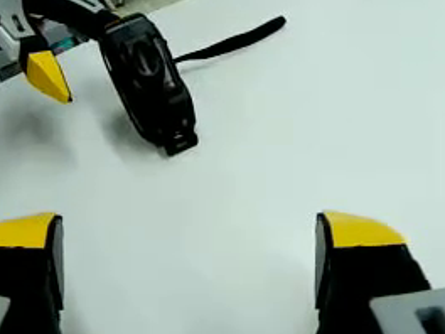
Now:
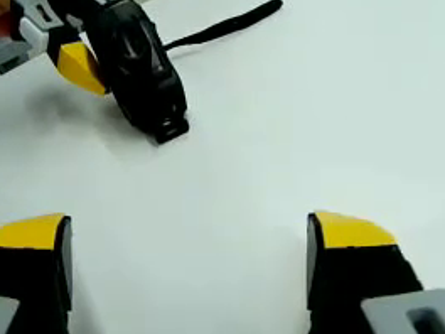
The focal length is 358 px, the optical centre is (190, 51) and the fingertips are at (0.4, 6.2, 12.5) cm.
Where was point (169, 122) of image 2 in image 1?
[180, 136]
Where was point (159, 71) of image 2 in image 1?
[170, 87]
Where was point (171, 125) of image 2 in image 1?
[181, 138]
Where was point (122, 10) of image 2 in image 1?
[137, 28]
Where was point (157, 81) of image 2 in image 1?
[168, 96]
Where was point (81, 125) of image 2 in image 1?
[91, 135]
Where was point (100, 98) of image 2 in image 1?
[108, 109]
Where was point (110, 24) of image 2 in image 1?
[124, 40]
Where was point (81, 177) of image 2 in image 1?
[91, 186]
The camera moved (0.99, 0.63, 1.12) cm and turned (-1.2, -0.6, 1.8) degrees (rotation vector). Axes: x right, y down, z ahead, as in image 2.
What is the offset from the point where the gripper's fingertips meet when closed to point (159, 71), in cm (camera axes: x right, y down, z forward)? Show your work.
In image 1: (170, 87)
Lens distortion: small
Corrected for the turn = (170, 87) rotated by (1.2, 0.6, -1.8) degrees = (175, 80)
Parallax in x = 175 - 159 = 16 px
Pixels from centre = 175 - 190 = -15 px
Depth = (focal length * move right - pixels from centre * move ahead) / parallax = (358 * 0.99 - (-15) * 1.12) / 16 = (354.42 - (-16.8)) / 16 = 371.22 / 16 = 23.2 cm
Right of the camera = (x - centre x) * depth / focal length = (159 - 190) * 23.2 / 358 = -2.0 cm
Down from the camera = (y - centre y) * depth / focal length = (71 - 51) * 23.2 / 358 = 1.3 cm
From the fingertips = (right, down, depth) - fingertips = (-2.0, 1.3, 23.2) - (0.4, 6.2, 12.5) = (-2.4, -4.9, 10.7) cm
Between the fingers? no
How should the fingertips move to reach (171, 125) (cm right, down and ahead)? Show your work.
In image 1: (181, 138)
Lens distortion: small
Corrected for the turn = (181, 138) rotated by (1.2, 0.6, -1.8) degrees = (187, 130)
Parallax in x = 187 - 171 = 16 px
Pixels from centre = 187 - 190 = -3 px
Depth = (focal length * move right - pixels from centre * move ahead) / parallax = (358 * 0.99 - (-3) * 1.12) / 16 = (354.42 - (-3.36)) / 16 = 357.78 / 16 = 22.4 cm
Right of the camera = (x - centre x) * depth / focal length = (171 - 190) * 22.4 / 358 = -1.2 cm
Down from the camera = (y - centre y) * depth / focal length = (125 - 51) * 22.4 / 358 = 4.6 cm
From the fingertips = (right, down, depth) - fingertips = (-1.2, 4.6, 22.4) - (0.4, 6.2, 12.5) = (-1.6, -1.6, 9.9) cm
Between the fingers? no
